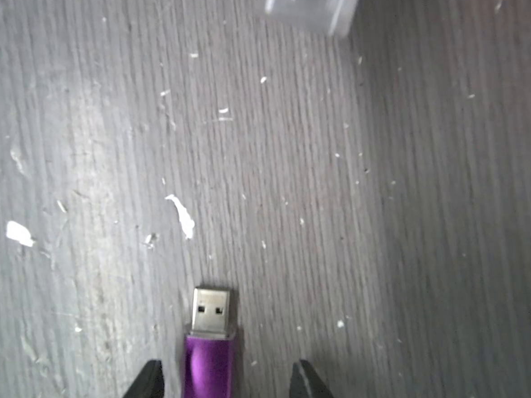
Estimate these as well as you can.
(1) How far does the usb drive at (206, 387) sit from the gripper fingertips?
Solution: The distance separating the usb drive at (206, 387) from the fingertips is 1.2 cm.
